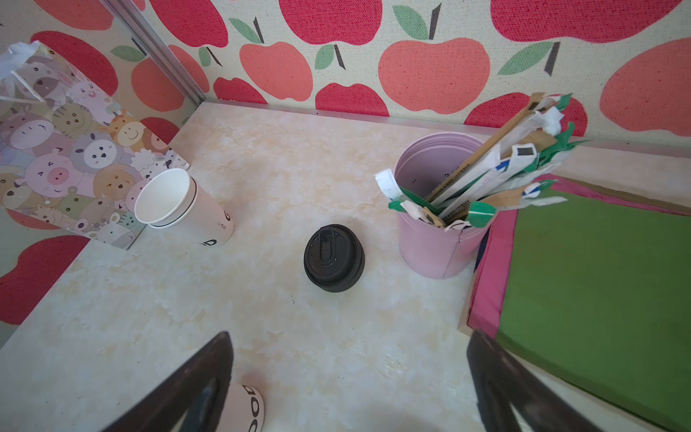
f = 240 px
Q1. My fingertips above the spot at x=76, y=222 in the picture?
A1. No.

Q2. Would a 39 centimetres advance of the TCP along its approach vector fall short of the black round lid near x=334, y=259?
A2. No.

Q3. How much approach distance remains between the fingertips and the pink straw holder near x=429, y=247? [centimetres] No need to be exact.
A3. Around 15 centimetres to go.

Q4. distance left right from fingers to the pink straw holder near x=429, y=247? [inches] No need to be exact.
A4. Roughly 3 inches to the right.

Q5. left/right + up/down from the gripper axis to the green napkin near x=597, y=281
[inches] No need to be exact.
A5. The sideways and vertical offset from the gripper's axis to the green napkin near x=597, y=281 is 11 inches to the right and 4 inches down.

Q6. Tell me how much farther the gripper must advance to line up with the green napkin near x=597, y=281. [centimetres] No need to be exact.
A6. 14 centimetres.

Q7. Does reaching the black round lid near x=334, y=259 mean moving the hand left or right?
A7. Looks like left.

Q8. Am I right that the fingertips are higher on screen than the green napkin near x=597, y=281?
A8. No.

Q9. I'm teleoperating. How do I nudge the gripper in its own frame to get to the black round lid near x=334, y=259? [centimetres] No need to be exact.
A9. Shift 2 centimetres to the left, 13 centimetres down and 22 centimetres forward.

